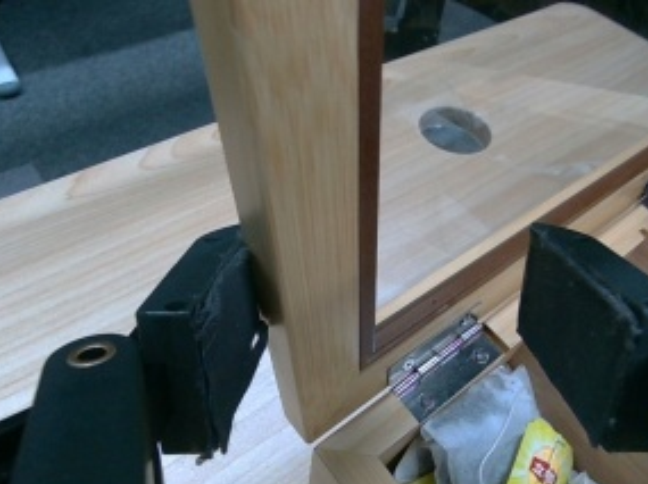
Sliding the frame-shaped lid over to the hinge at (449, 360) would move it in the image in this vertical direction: down.
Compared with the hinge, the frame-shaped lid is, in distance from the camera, closer.
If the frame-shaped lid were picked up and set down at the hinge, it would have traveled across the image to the right.
